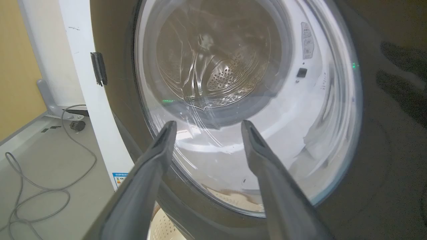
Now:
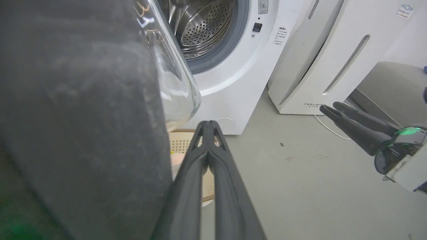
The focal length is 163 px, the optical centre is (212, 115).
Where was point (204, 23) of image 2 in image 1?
[229, 69]
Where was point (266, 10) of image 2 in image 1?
[310, 54]
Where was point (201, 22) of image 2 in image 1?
[226, 68]
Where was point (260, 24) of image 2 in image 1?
[305, 69]
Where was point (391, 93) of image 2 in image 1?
out of view
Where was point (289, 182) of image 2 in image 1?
out of view
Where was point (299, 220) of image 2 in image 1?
out of view
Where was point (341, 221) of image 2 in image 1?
out of view
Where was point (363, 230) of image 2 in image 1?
out of view
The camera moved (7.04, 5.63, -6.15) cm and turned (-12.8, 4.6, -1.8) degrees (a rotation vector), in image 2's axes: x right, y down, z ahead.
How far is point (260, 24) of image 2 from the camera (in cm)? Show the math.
Same point in image 1: (305, 69)
Lens distortion: small
With the camera's turn undone = (305, 69) rotated by (12.8, -4.6, 1.8) degrees = (298, 32)
Disparity in x = 298 - 260 = 38 px
Pixels from centre = 298 - 212 = 86 px
Depth = (focal length * move right - pixels from centre * move ahead) / disparity = (163 * 7.04 - 86 * (-6.15)) / 38 = (1147.52 - (-528.9)) / 38 = 1676.42 / 38 = 44.1 cm
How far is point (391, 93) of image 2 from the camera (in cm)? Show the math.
Same point in image 1: out of view, so can't triangulate
Depth by eye ≈ 103.3 cm
